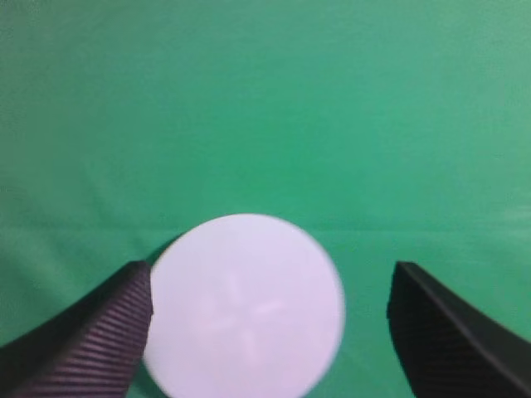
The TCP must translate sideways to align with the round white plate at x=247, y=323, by 1.3 cm left.
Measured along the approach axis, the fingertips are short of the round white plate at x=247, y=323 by 9.6 cm.
